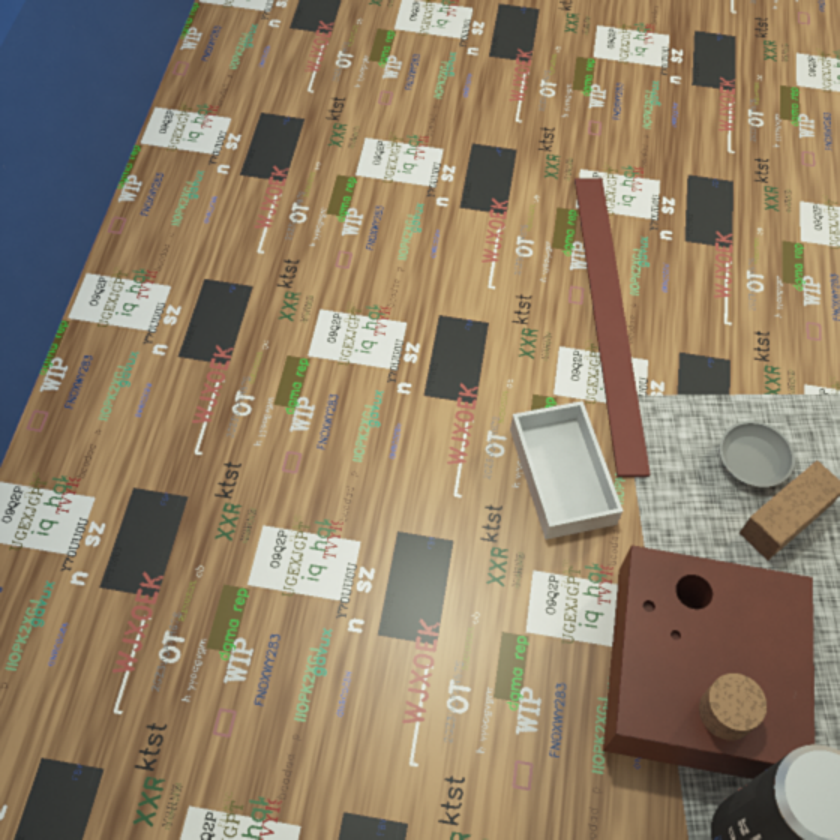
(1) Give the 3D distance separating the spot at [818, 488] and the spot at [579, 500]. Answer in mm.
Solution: About 171 mm.
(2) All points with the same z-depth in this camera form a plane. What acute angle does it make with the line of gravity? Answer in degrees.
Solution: About 59 degrees.
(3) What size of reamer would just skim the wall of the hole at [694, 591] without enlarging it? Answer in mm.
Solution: About 25 mm.
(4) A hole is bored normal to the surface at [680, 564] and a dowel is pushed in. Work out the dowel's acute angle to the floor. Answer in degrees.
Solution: About 90 degrees.
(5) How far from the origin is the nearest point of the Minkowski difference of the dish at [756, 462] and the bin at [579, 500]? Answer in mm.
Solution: About 91 mm.
